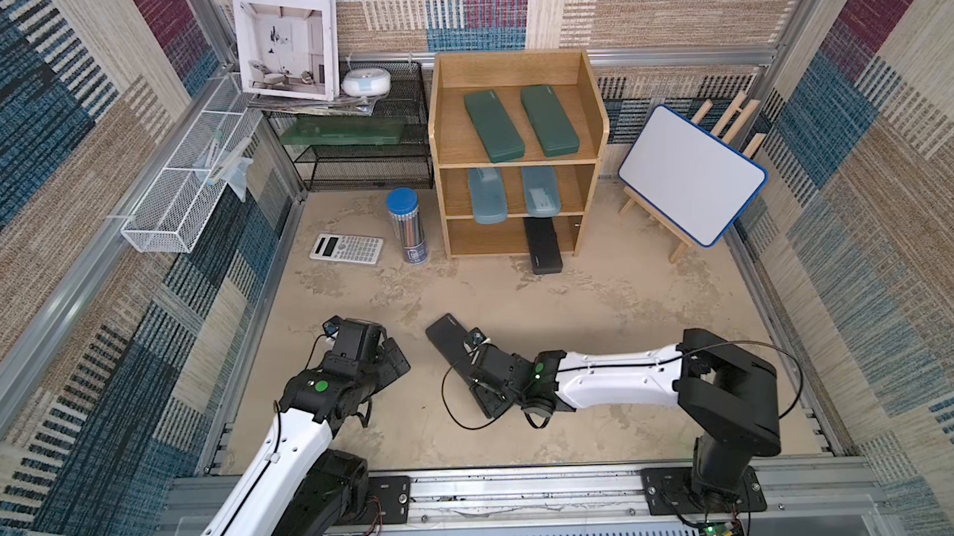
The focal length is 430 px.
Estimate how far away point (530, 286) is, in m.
1.026
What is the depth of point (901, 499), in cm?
72.4
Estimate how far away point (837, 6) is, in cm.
82.0
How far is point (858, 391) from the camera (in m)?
0.800
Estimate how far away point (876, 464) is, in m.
0.768
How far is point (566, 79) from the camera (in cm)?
96.9
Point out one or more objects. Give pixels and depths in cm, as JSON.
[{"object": "white wire basket", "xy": [170, 218], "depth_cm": 71.3}, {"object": "white board blue frame", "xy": [711, 184], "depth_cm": 89.2}, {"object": "blue-lid pencil canister", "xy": [403, 204], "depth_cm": 93.3}, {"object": "aluminium front rail", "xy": [592, 512], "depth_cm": 74.2}, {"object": "white round device", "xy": [360, 82], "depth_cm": 88.8}, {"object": "black wire rack", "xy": [345, 166], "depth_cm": 121.1}]
